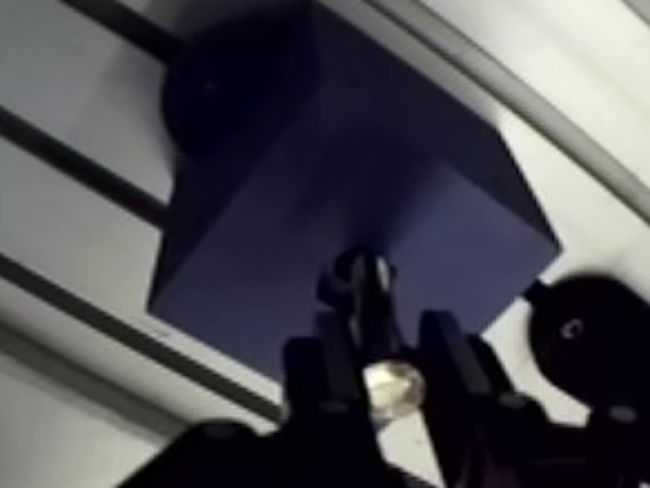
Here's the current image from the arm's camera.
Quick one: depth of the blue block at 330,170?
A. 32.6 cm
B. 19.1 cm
B. 19.1 cm
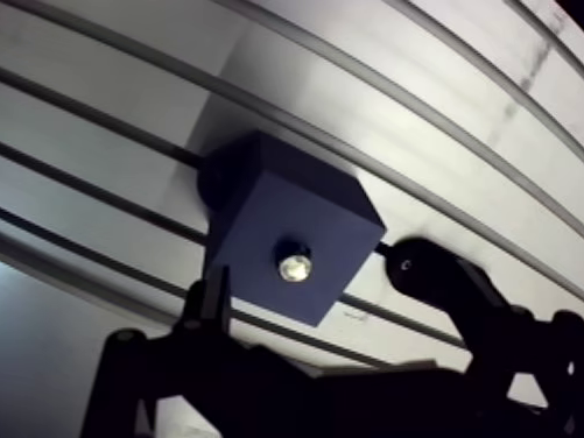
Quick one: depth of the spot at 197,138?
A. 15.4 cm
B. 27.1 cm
B. 27.1 cm
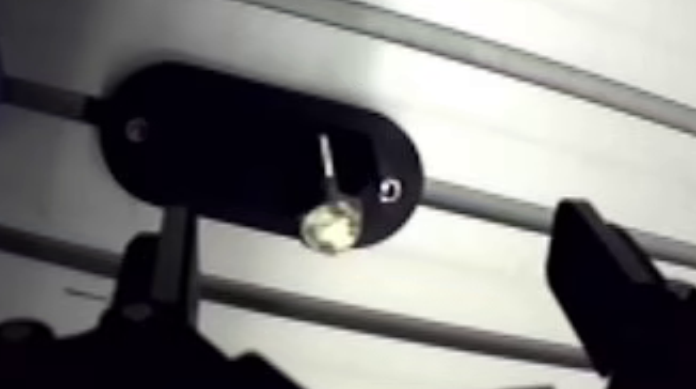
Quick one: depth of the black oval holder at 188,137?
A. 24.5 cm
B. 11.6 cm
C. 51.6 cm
A. 24.5 cm
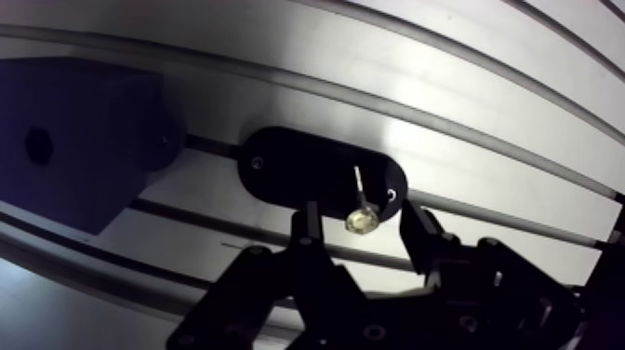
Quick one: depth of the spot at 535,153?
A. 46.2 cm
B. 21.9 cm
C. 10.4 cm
B. 21.9 cm
